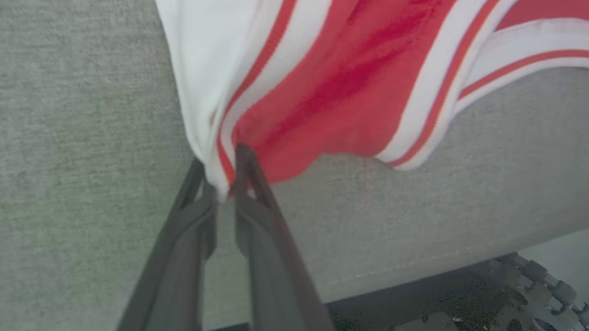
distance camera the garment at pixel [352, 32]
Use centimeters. 11.2 centimetres
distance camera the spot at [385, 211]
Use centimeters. 14.3 centimetres
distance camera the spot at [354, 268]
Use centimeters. 14.5 centimetres
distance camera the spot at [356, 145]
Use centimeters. 12.4 centimetres
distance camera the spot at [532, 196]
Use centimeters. 17.0 centimetres
